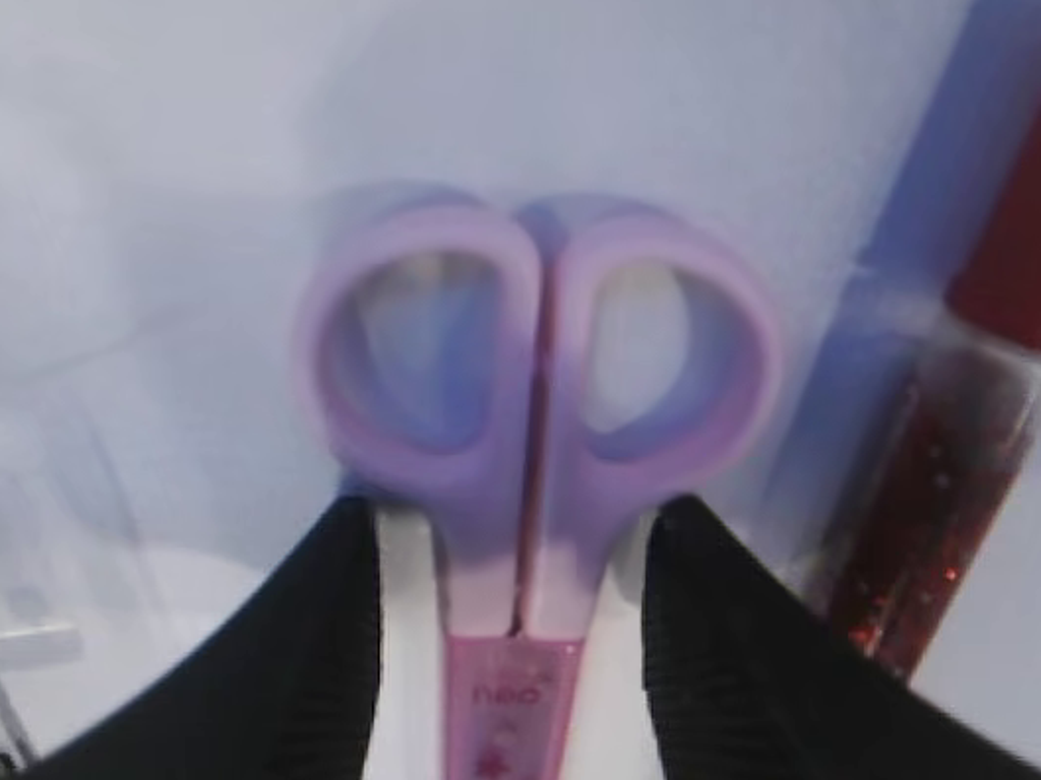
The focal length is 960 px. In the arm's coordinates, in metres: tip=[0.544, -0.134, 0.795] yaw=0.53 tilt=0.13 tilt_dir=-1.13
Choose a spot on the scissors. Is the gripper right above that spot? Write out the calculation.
Scissors: pixel (524, 381)
Spot straight below the gripper: (507, 523)
Error right in the picture ≈ 0.002 m
Error up in the picture ≈ 0.025 m
Picture right, in the arm's axes = (cos(yaw), sin(yaw)) = (cos(0.53), sin(0.53)) = (0.863, 0.506)
Picture up, in the arm's axes = (-sin(yaw), cos(yaw)) = (-0.506, 0.863)
Move = error right × picture right + error up × picture up = 0.002 × (0.863, 0.506) + 0.025 × (-0.506, 0.863) = (-0.011, 0.023) m
New position = tip + move = (0.544, -0.134) + (-0.011, 0.023) = (0.533, -0.111) m
Distance to move = √((-0.011)² + 0.023²) = 0.025 m
Lined up (within 0.02 m)? 0.025 ≥ 0.02, so no
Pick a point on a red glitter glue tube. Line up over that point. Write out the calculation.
Red glitter glue tube: pixel (986, 420)
Spot straight below the gripper: (507, 523)
Error right in the picture ≈ 0.050 m
Error up in the picture ≈ 0.024 m
Picture right, in the arm's axes = (cos(yaw), sin(yaw)) = (cos(0.53), sin(0.53)) = (0.863, 0.506)
Picture up, in the arm's axes = (-sin(yaw), cos(yaw)) = (-0.506, 0.863)
Move = error right × picture right + error up × picture up = 0.050 × (0.863, 0.506) + 0.024 × (-0.506, 0.863) = (0.031, 0.046) m
New position = tip + move = (0.544, -0.134) + (0.031, 0.046) = (0.575, -0.088) m
Distance to move = √(0.031² + 0.046²) = 0.055 m
Lined up before the move (within 0.02 m)? 0.055 ≥ 0.02, so no
